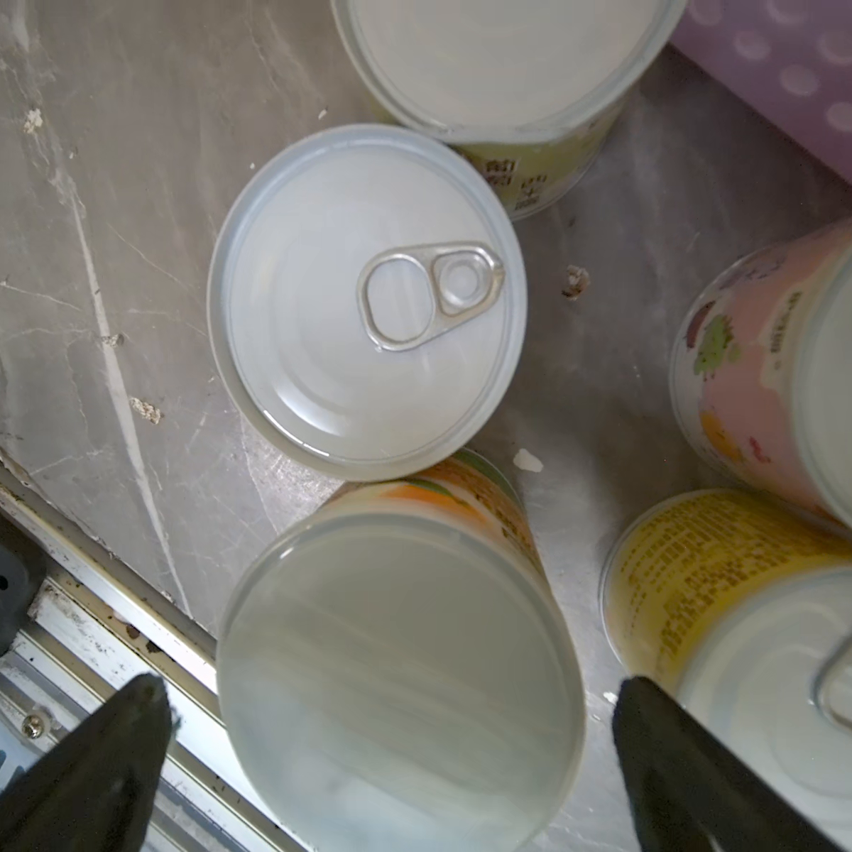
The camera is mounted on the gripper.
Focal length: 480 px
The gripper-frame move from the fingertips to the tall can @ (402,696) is 3 millimeters to the right, 2 millimeters up and 1 millimeter back.
